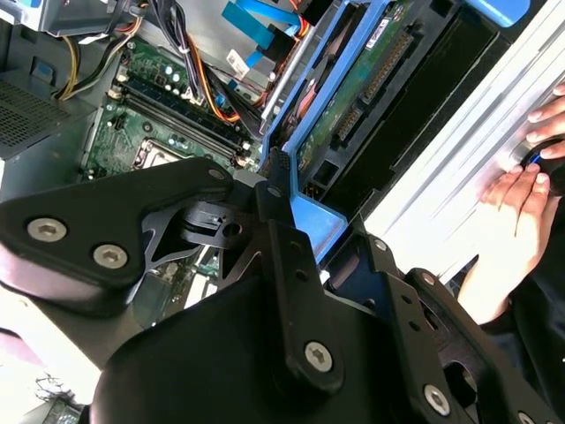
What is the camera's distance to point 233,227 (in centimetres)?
11.2

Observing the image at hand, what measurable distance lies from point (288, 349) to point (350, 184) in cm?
8.6

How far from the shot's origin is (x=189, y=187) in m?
0.099

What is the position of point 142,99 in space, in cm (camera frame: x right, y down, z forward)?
(-14.8, -11.7, 37.2)

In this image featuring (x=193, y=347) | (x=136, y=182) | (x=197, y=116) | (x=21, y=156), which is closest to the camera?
(x=193, y=347)

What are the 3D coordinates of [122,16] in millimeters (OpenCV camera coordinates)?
(-141, -171, 307)

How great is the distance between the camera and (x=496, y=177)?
43.7 cm

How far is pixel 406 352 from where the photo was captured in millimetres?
76

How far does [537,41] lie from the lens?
36.0 centimetres

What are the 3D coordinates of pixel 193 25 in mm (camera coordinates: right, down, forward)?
(-90, -188, 355)

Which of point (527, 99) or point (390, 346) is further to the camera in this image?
point (527, 99)

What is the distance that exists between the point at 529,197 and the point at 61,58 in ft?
1.741

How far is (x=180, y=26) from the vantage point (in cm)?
28.8

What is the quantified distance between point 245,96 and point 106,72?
161 millimetres

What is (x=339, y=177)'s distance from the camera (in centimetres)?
13.7

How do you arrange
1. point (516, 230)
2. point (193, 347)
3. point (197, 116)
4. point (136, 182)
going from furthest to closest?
point (516, 230) > point (197, 116) > point (136, 182) > point (193, 347)

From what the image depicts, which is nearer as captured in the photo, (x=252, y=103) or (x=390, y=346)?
(x=390, y=346)

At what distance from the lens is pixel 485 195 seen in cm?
43.5

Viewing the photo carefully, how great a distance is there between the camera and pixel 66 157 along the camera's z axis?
1.237ft

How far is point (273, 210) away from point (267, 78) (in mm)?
243

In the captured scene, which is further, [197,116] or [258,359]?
[197,116]

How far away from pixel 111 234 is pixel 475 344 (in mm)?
100

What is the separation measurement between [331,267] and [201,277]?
0.392 metres
